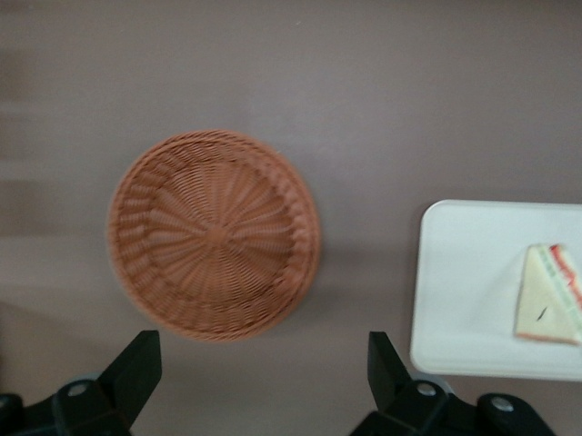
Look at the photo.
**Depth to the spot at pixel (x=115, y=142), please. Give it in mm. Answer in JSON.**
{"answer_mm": 522}

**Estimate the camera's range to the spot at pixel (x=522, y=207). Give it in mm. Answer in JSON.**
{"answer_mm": 510}

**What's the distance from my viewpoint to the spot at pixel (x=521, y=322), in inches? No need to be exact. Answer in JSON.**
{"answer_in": 21}

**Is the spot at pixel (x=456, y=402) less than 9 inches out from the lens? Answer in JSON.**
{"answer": true}

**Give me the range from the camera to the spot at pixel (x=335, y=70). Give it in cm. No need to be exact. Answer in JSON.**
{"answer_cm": 50}

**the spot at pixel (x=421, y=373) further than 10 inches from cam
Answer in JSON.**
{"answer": true}

